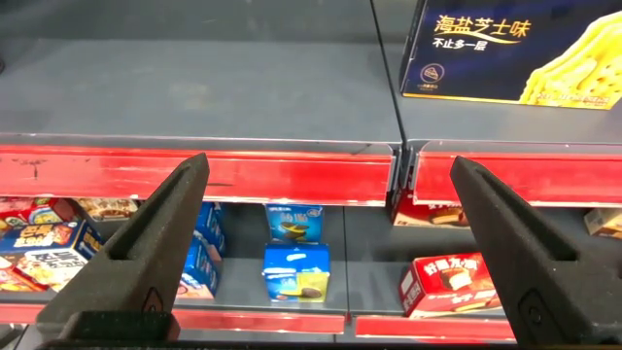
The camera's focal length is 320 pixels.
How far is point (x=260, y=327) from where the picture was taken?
About 58.0 centimetres.
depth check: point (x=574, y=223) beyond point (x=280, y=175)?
Yes.
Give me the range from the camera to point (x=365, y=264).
About 60.7 centimetres.
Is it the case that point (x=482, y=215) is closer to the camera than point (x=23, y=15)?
Yes.
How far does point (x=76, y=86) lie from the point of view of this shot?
It's about 27.4 centimetres away.
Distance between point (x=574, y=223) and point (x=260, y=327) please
About 66.3 centimetres apart.
